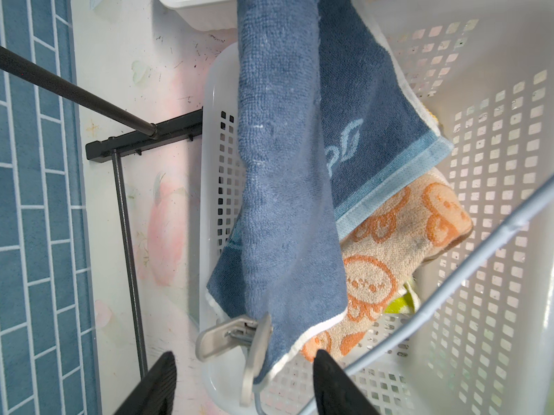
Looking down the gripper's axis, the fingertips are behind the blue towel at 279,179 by 4.6 cm.
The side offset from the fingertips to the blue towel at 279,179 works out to 1.7 cm to the right.
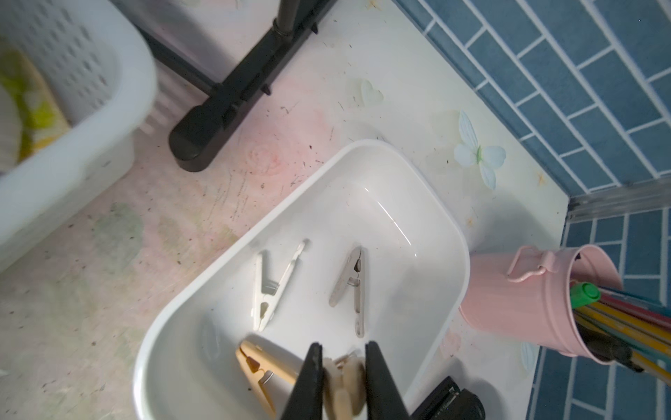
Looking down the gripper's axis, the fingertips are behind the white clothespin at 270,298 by 8.9 cm.
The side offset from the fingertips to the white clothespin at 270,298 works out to 6.0 cm to the left.
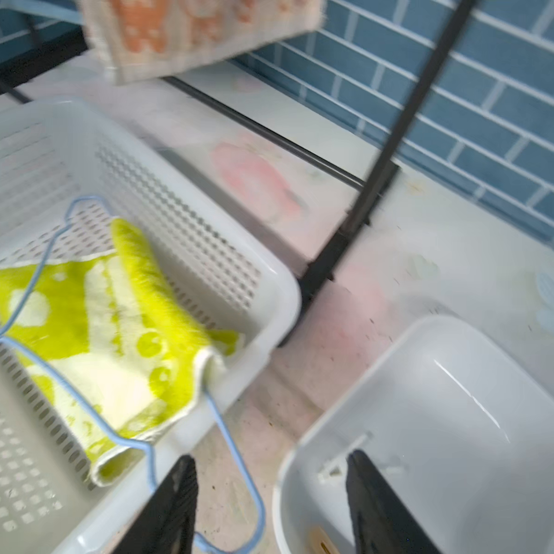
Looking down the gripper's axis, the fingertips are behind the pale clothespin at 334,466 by 12.0 cm.
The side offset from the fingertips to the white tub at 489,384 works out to 21.3 cm to the right.
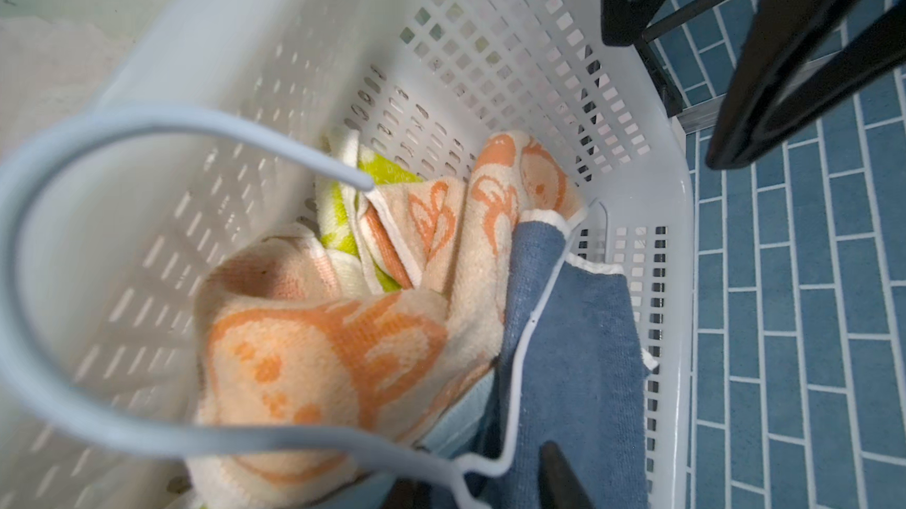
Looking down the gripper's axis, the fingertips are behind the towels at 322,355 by 0.8 cm.
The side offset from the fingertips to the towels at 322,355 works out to 4.0 cm to the left.
